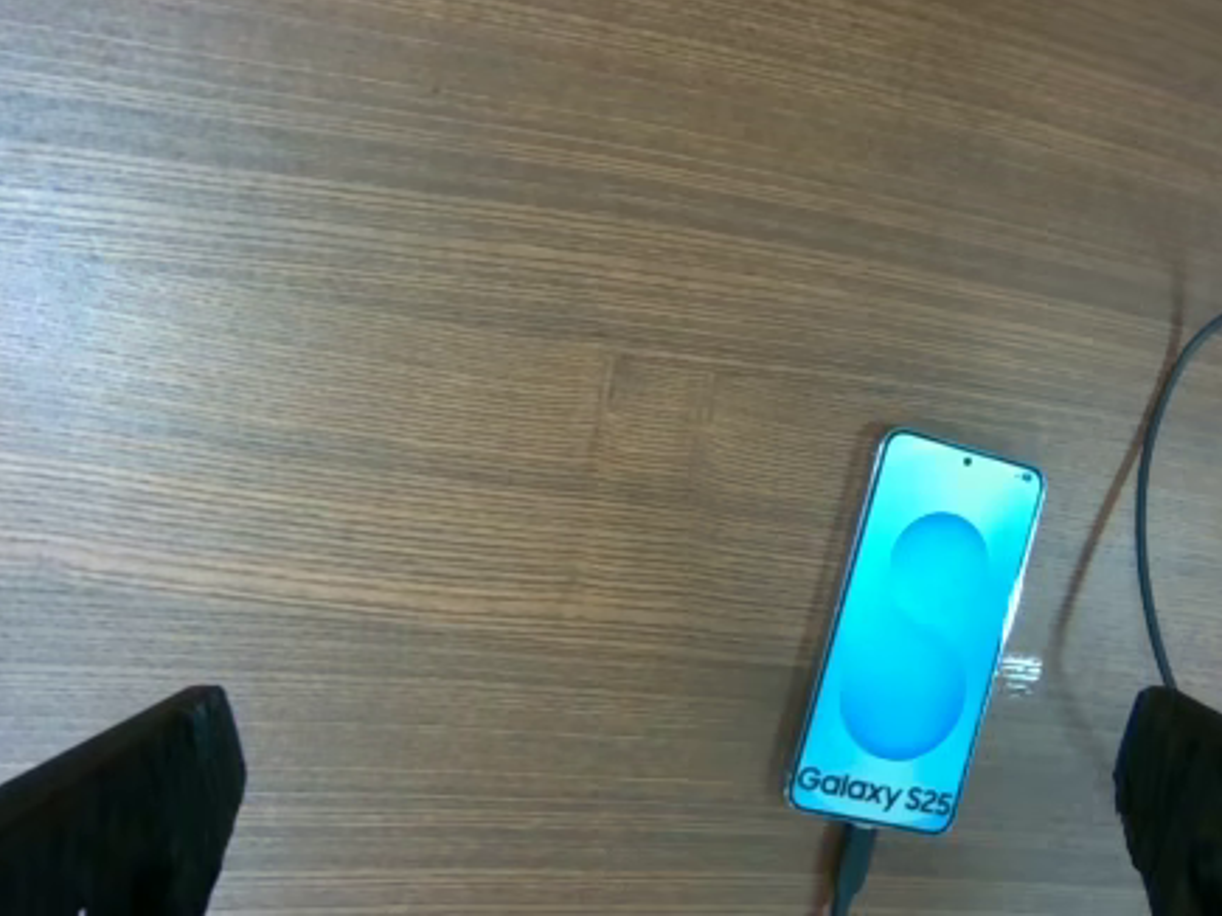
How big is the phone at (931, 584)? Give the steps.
Physical span ≈ 14.4 cm
Edge pixels: (865, 822), (969, 451)
Span in pixels = √((969 - 865)² + (822 - 451)²) = 385 px
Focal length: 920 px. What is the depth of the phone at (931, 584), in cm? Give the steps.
Distance = focal length · physical span / span in pixels = 920 · 14.4 / 385 = 34.4 cm
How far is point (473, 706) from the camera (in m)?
0.31
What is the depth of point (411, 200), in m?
0.30
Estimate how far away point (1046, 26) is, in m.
0.35
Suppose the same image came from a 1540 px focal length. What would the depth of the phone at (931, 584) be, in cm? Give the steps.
Distance = focal length · physical span / span in pixels = 1540 · 14.4 / 385 = 57.6 cm
